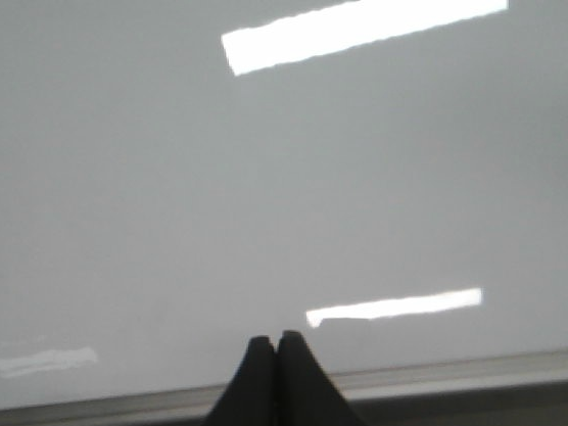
Query: Report fingertip-to-whiteboard at 253,203 range.
1) 910 mm 2) 221 mm 3) 1845 mm 4) 449 mm
Result: 2
